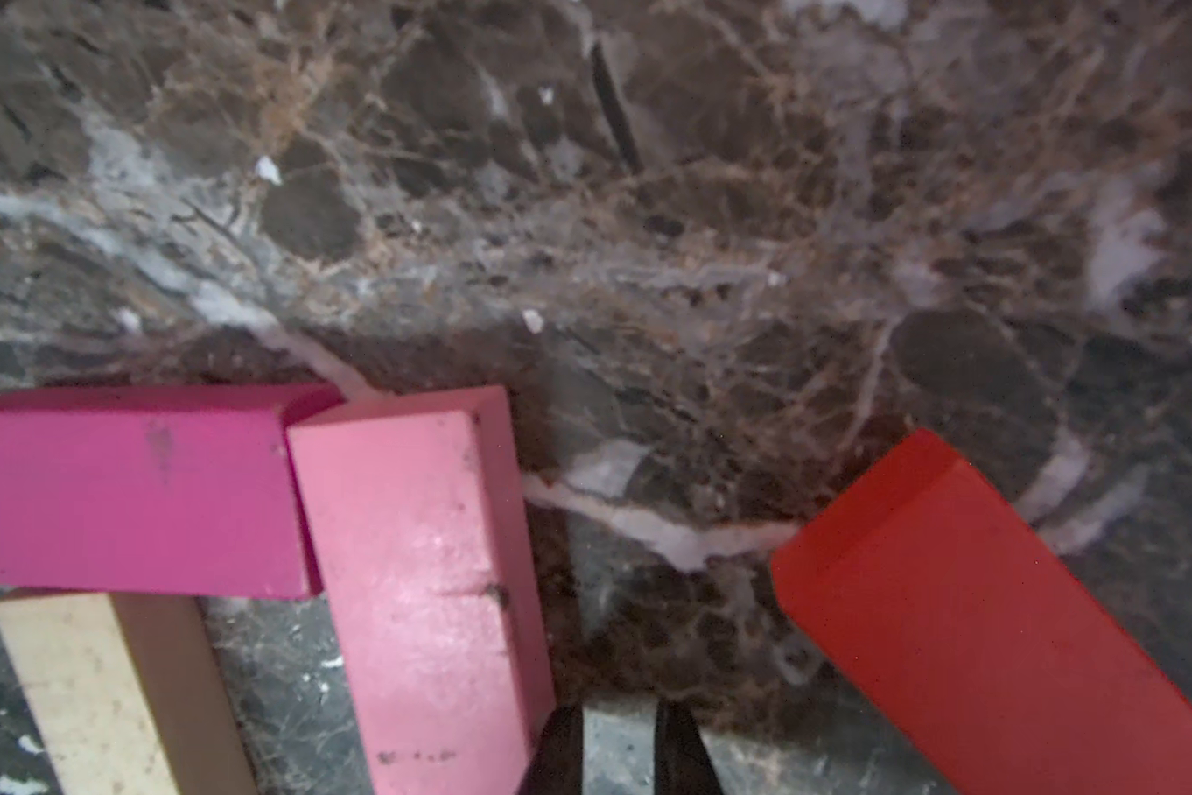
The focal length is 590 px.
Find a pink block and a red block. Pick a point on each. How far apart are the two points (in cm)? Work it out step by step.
Pink block: pixel (436, 593), depth ≈ 8.6 cm
Red block: pixel (1007, 665), depth ≈ 7.7 cm
Gap in the image plane ≈ 7.8 cm
Depth gap = 8.6 - 7.7 = 0.9 cm
Distance = √(gap in the image plane² + depth gap²) = √(7.8² + 0.9²) = 7.9 cm
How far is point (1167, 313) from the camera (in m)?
0.078
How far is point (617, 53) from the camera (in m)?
0.081
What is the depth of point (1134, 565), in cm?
8.6
